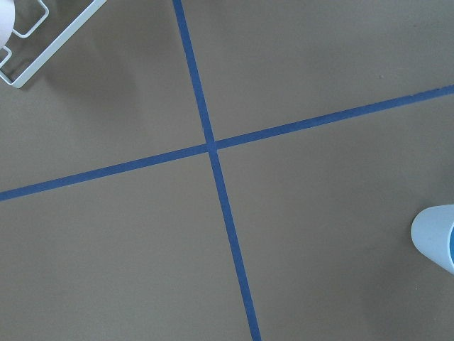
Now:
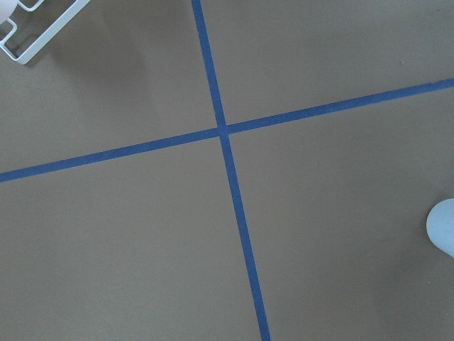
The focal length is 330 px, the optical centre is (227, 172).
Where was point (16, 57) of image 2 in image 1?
[11, 81]
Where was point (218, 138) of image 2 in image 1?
[207, 153]
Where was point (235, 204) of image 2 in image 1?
[225, 217]
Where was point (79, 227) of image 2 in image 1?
[74, 244]
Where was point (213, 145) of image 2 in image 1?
[202, 160]
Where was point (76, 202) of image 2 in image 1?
[71, 219]
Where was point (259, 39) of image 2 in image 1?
[244, 58]
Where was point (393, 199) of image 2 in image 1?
[378, 208]
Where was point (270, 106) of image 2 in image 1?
[256, 122]
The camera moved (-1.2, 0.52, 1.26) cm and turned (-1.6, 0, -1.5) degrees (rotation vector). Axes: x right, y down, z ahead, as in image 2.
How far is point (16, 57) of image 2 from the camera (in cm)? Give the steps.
Match in image 1: (11, 81)
Lens distortion: small
With the camera's turn undone = (11, 81) rotated by (1.6, 0, 1.5) degrees = (12, 65)
Disparity in y = 65 - 57 = 8 px, too small to triangulate
Depth ≈ 36.9 cm
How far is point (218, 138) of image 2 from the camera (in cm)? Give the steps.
Match in image 1: (207, 153)
Lens distortion: small
With the camera's turn undone = (207, 153) rotated by (1.6, 0, 1.5) degrees = (208, 143)
Disparity in x = 208 - 218 = -10 px
Pixels from centre = 208 - 227 = -19 px
Depth = (focal length × move right - pixels from centre × move ahead) / disparity = (330 × (-1.2) - (-19) × 1.26) / (-10) = (-396 - (-23.94)) / (-10) = -372.06 / (-10) = 37.2 cm
